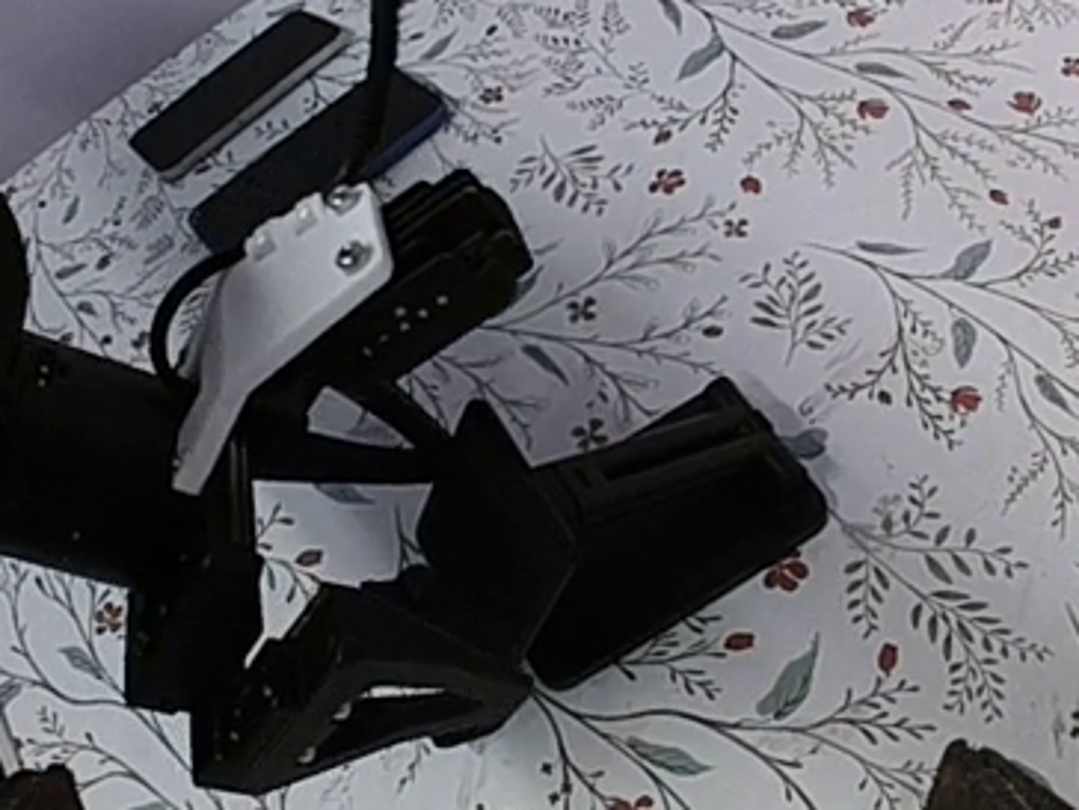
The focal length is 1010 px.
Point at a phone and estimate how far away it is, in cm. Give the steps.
Pixel: (238, 90)
Edges: (147, 161), (327, 20)
Size in the image = √((327 − 147)² + (161 − 20)²) = 229 px
Physical size ≈ 14.5 cm
Distance = focal length × physical size ÷ size in the image = 1010 × 14.5 ÷ 229 = 64.0 cm
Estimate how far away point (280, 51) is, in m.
0.624
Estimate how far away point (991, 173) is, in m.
0.399
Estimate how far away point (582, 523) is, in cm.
29.5
